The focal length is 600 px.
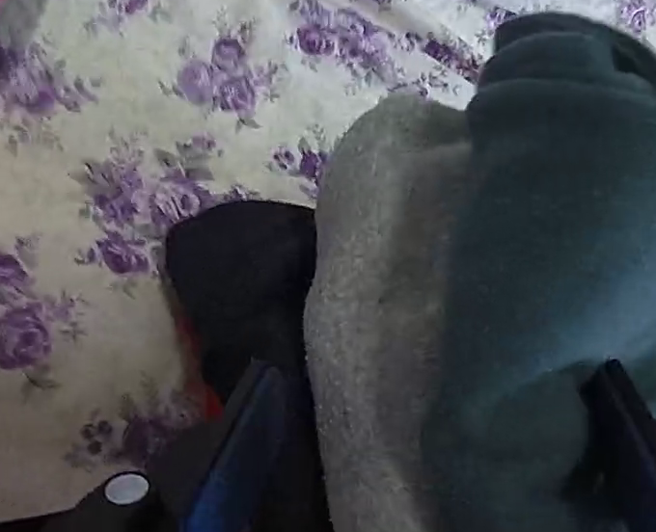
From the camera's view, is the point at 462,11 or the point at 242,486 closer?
the point at 242,486

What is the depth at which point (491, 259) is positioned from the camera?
0.109 metres

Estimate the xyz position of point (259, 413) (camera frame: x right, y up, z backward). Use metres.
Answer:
(-0.013, -0.026, -0.104)

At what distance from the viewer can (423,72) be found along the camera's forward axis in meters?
0.320

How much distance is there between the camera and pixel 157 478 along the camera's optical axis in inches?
3.30

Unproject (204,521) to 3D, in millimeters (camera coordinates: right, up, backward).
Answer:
(-19, -36, -78)

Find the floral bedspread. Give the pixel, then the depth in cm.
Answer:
(207, 55), 26.4 cm

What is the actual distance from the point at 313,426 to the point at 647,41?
0.399 metres

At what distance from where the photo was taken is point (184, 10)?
264 mm

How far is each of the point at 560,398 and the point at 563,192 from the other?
39 mm

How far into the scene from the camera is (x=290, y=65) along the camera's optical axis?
285 millimetres

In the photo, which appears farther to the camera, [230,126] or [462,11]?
[462,11]

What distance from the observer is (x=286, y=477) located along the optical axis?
133 mm

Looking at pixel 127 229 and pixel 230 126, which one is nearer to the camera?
pixel 127 229

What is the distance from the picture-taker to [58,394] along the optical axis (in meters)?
0.176

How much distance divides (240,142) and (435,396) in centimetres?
18.1

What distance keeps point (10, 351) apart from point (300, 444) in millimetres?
105

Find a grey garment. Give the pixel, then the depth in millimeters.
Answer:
[381,363], 119 millimeters

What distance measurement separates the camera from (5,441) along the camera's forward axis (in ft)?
0.521
